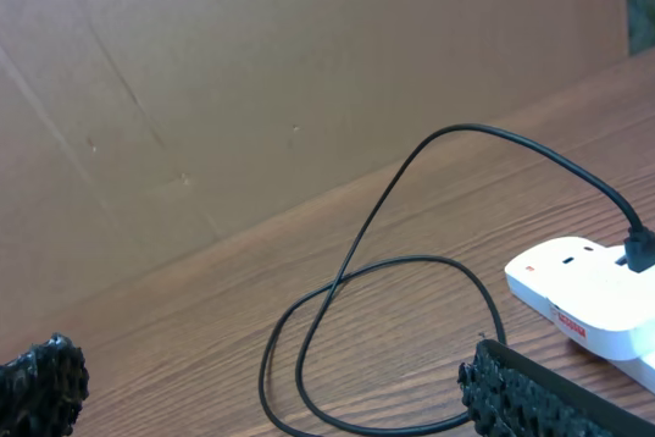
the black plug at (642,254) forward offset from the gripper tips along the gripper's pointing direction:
11.2 cm
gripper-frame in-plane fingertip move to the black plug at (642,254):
19.2 cm right, 3.5 cm down
